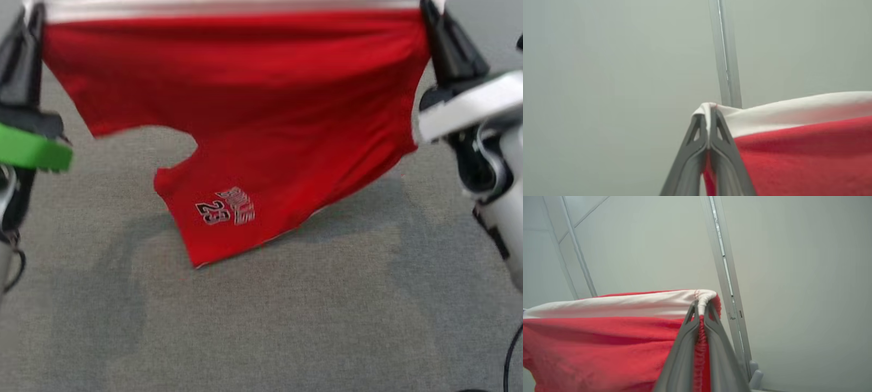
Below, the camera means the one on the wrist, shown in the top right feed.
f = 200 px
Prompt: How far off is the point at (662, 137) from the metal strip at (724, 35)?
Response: Approximately 0.379 meters

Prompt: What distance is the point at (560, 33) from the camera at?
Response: Approximately 0.505 meters

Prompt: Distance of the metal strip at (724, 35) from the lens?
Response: Approximately 0.632 meters

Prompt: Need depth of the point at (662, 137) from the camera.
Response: Approximately 0.613 meters

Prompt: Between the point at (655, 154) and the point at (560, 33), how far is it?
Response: Approximately 0.423 meters

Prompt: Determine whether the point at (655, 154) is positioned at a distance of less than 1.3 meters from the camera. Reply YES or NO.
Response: YES

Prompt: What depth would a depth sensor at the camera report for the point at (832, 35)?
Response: Approximately 0.688 meters

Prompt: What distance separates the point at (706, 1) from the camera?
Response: Approximately 0.615 meters

